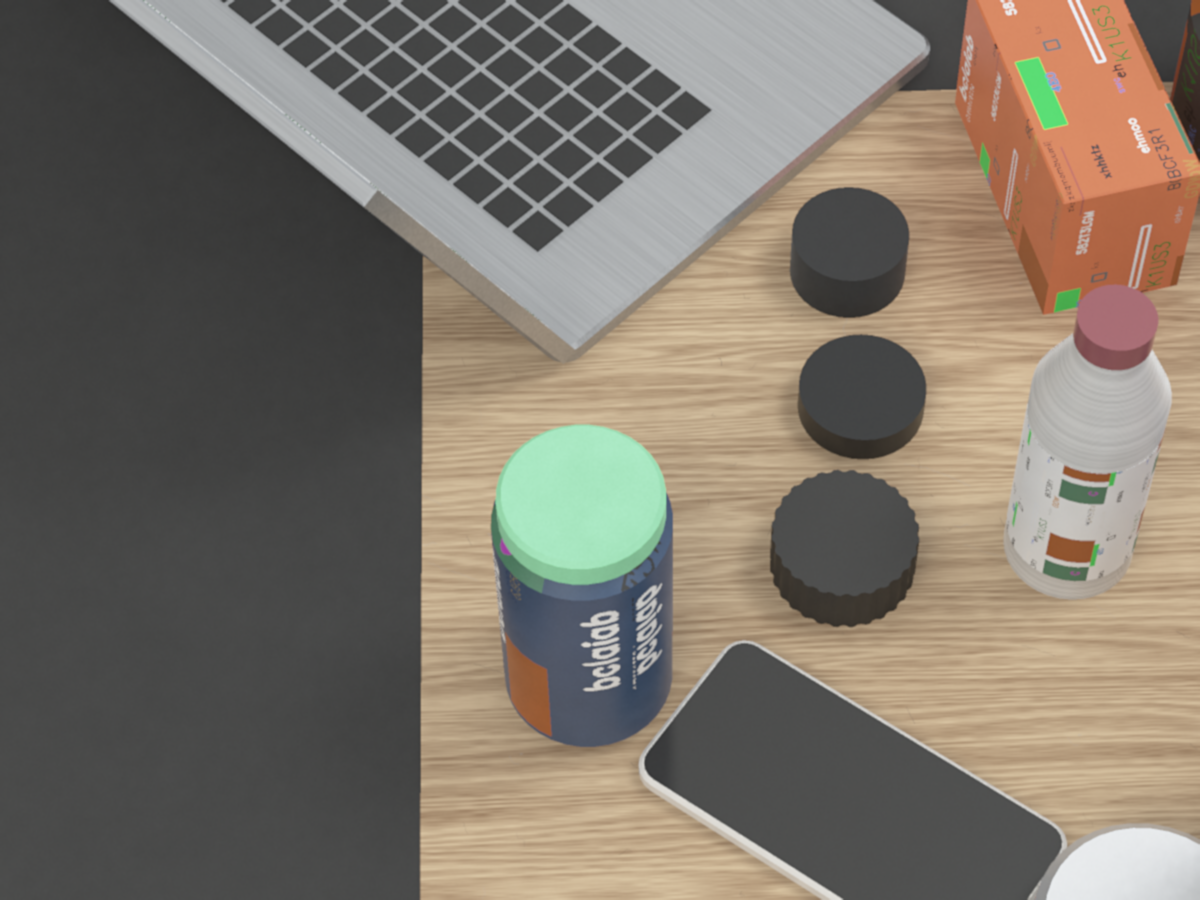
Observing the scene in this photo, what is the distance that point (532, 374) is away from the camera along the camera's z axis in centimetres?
129.3

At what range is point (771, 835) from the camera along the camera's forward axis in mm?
1163

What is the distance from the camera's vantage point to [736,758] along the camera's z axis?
1.18 metres

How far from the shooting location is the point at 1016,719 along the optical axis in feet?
3.93

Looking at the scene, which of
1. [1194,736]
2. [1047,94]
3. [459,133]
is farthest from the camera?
[459,133]

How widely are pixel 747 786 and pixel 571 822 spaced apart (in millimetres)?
71

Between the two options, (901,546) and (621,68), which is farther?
(621,68)

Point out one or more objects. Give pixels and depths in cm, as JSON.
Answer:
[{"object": "phone", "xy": [839, 791], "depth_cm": 117.3}, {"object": "cap", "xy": [844, 548], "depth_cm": 121.3}]

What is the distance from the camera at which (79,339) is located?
130.8 cm

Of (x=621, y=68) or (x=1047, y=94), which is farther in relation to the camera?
(x=621, y=68)

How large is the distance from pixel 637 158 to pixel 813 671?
0.27 m

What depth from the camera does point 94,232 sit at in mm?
1340

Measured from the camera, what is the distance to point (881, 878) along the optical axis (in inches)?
45.36

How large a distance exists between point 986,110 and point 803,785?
33.1cm

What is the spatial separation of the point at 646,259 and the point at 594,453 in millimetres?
228

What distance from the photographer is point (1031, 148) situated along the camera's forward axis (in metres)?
1.26

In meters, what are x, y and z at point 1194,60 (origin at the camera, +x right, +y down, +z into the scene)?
(0.256, -0.168, 1.285)

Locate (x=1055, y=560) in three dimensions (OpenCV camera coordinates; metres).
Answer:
(0.184, 0.045, 1.205)
